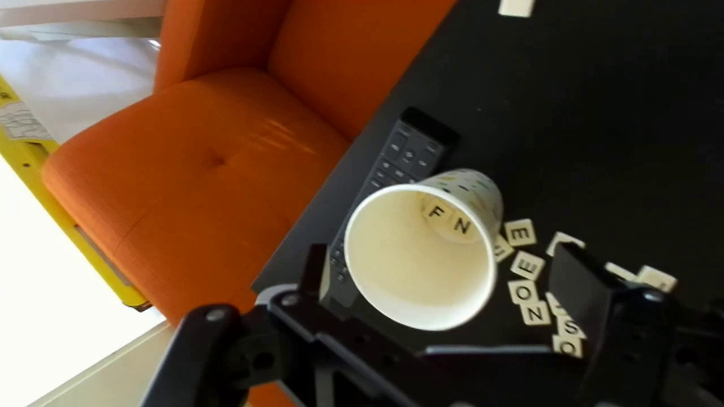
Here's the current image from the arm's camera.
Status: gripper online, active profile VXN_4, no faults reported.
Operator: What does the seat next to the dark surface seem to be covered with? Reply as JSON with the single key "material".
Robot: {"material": "fabric"}
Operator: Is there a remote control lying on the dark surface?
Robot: Yes, a dark remote control is lying on it.
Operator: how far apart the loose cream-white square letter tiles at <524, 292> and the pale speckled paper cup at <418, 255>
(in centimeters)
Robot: 10.1 centimetres
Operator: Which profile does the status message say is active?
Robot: Profile VXN_4
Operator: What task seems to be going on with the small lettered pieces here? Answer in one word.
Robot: Collecting
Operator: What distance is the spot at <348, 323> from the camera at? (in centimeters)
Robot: 9.6 centimetres
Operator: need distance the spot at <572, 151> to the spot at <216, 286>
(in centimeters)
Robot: 51.7 centimetres
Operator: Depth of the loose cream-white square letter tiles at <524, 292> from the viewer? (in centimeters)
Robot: 32.6 centimetres
